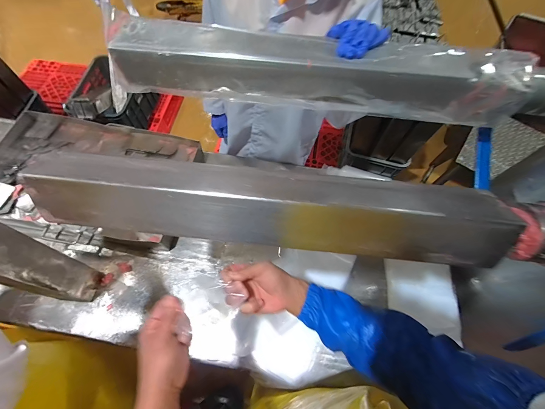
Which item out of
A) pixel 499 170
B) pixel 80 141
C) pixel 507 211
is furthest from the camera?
pixel 499 170

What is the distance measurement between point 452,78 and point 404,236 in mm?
300

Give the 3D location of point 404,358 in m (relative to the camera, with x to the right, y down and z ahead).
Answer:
(0.193, 0.225, 0.367)

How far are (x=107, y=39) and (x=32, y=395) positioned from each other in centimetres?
73.7

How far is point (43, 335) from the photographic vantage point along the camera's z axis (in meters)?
0.678

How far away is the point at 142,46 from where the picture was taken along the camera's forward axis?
42.3 centimetres

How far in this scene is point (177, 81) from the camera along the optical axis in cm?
47.3

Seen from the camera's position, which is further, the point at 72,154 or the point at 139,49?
the point at 139,49

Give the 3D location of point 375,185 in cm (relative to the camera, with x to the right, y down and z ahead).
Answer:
(13.6, -2.5, 33.1)

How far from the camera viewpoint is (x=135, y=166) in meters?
0.348

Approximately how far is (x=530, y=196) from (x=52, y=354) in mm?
1118

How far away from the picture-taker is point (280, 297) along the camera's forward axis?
0.459 m

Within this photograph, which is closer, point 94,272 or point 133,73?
point 133,73

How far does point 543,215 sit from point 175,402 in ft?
1.758

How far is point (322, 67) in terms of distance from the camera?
40.5 cm

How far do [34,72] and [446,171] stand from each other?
2.987m

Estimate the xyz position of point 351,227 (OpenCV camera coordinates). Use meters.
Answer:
(0.098, 0.029, 0.313)

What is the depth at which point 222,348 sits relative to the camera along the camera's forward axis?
0.935 meters

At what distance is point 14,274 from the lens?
51.5cm

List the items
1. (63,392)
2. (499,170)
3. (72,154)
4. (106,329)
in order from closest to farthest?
(72,154), (63,392), (106,329), (499,170)

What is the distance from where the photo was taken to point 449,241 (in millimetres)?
306

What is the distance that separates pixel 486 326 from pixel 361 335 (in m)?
0.589
